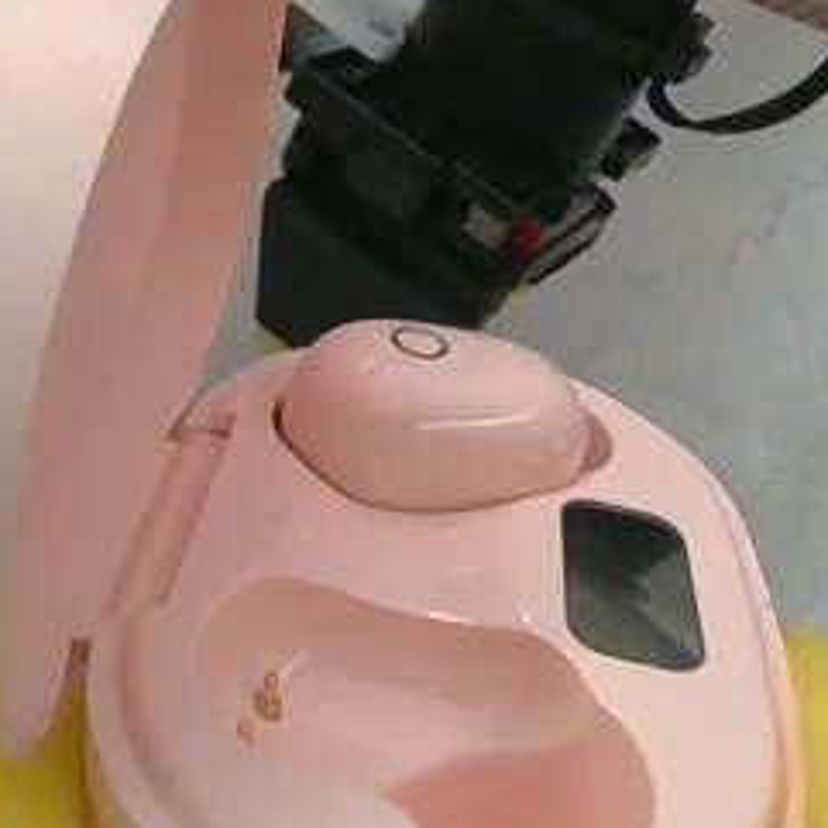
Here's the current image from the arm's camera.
<question>Quick one: tapping the seated pink earbud @ (424, 417) to move it nearer the lid @ (63, 207). right or left side, as seen in the image?</question>
<answer>right</answer>
<question>If a robot misplaced the lid @ (63, 207) onto the seated pink earbud @ (424, 417)'s location, which direction in the image fixes it, left or right?</question>
<answer>left</answer>
